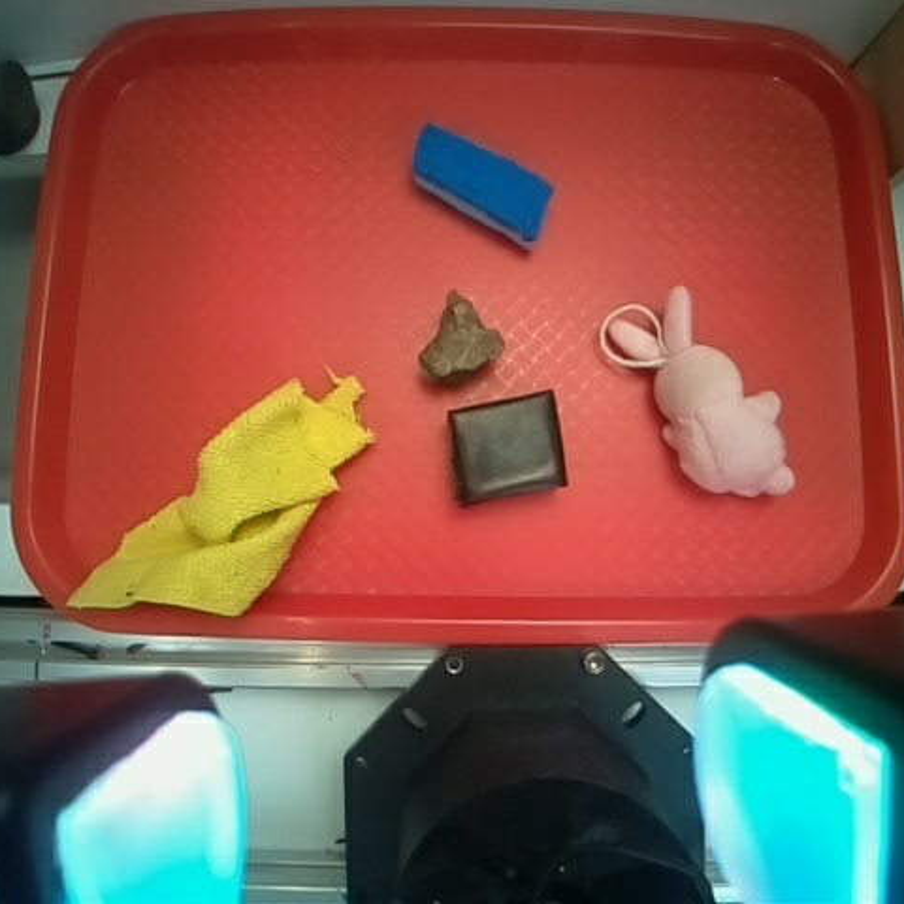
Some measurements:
Query: How wide is the block at (x=507, y=447) where the fingers would close on it (cm)?
Result: 4.8
Query: Let me know the depth of the block at (x=507, y=447). I need it in cm.
Result: 26.9
